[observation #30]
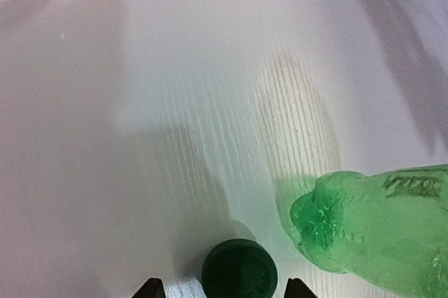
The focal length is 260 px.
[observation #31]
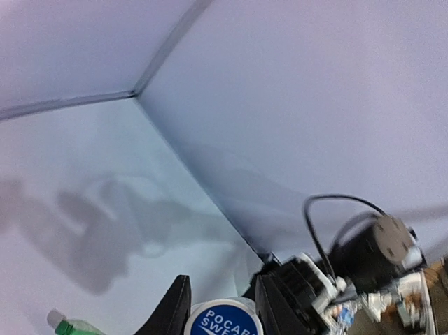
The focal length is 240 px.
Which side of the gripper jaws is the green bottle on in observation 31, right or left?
left
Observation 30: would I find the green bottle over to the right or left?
right
